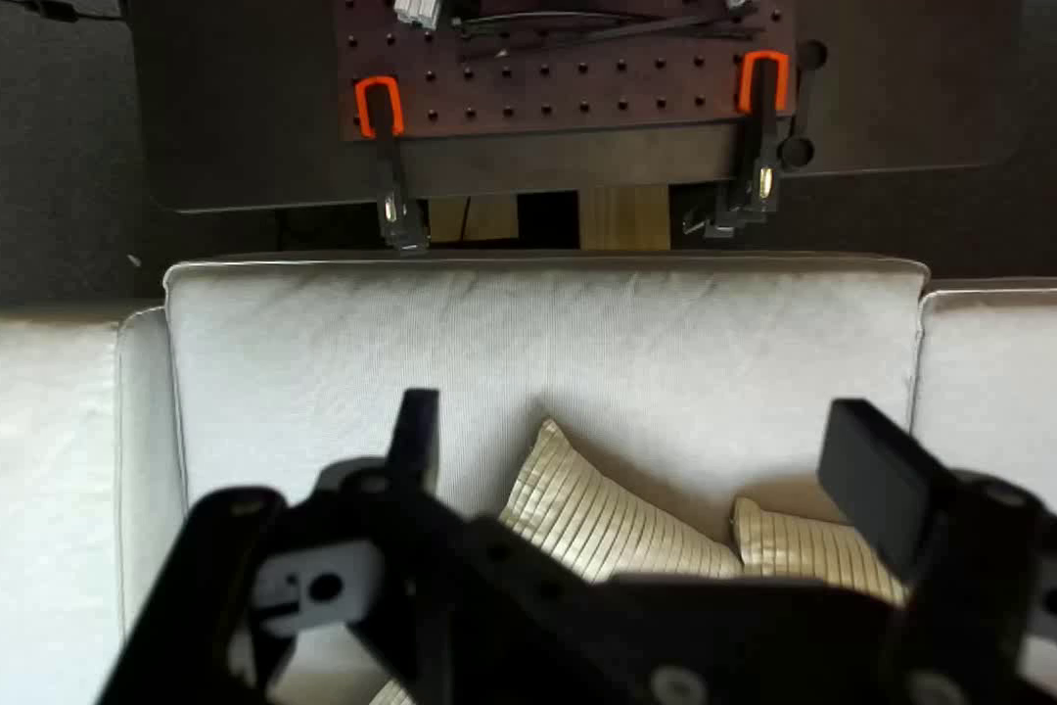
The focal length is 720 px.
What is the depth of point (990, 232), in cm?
156.1
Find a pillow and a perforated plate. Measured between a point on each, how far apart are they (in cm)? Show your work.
Pillow: at (572, 510), depth ≈ 76.8 cm
Perforated plate: at (659, 79), depth ≈ 77.5 cm
Gap across the image ≈ 47.3 cm
Depth gap = 77.5 - 76.8 = 0.7 cm
Straight-line distance = sqrt(gap across the image^2 + depth gap^2) = sqrt(47.3^2 + 0.7^2) = 47.3 cm
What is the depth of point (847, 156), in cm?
79.0
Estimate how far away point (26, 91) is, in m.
1.66
